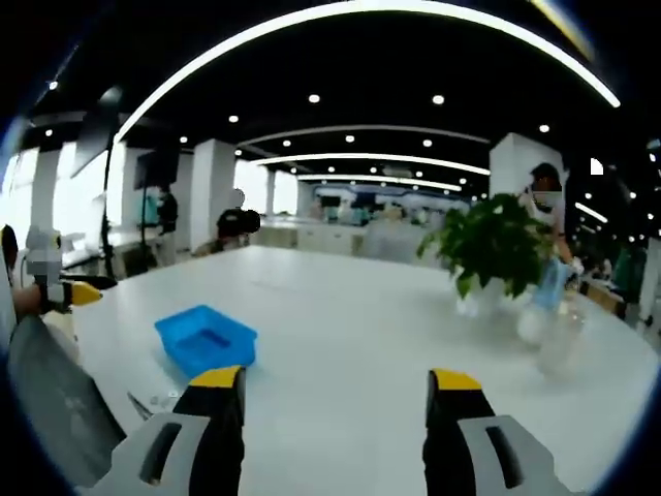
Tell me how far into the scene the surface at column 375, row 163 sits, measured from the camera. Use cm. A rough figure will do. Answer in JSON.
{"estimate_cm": 434}

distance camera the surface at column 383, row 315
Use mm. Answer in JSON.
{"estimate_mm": 512}

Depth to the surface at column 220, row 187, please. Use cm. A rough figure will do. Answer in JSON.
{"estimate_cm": 351}

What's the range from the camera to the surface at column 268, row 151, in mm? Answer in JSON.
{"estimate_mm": 4545}

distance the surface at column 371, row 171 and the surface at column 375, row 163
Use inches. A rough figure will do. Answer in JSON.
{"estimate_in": 7}

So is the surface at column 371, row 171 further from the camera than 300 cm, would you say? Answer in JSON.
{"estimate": true}

